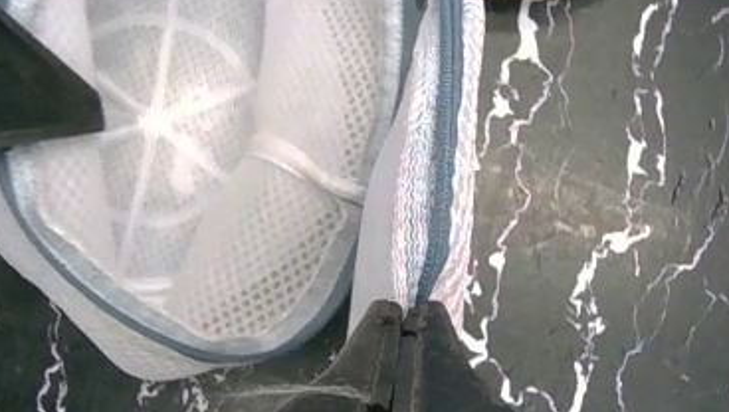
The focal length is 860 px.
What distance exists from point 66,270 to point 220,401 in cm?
12.0

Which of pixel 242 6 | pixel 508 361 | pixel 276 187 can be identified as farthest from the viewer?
pixel 508 361

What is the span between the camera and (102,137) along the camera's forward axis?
0.280 meters

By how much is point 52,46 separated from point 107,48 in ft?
0.056

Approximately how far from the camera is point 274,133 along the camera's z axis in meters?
0.268

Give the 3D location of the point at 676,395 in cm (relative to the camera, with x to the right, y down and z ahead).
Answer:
(14.1, 8.5, 37.3)

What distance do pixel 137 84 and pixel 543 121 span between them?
184 millimetres

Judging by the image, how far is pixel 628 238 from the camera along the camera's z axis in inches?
14.95

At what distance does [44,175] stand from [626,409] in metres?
0.257

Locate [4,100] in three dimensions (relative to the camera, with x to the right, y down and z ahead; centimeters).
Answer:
(-9.9, -2.9, 25.0)

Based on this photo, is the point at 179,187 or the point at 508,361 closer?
the point at 179,187

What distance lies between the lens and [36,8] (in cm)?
27.0

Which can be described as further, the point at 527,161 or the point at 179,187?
the point at 527,161

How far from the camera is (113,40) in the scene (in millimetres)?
283

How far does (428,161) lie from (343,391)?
61mm

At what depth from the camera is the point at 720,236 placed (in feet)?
1.246

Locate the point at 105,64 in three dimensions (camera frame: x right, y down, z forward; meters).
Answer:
(-0.081, -0.045, 0.282)

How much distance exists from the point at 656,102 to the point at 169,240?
23.1 centimetres

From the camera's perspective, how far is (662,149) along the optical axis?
15.09 inches

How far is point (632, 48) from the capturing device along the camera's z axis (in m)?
0.388

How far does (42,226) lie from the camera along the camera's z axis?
0.904ft

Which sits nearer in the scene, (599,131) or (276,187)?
(276,187)

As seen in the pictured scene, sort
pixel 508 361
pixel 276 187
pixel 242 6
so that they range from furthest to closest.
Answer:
1. pixel 508 361
2. pixel 242 6
3. pixel 276 187
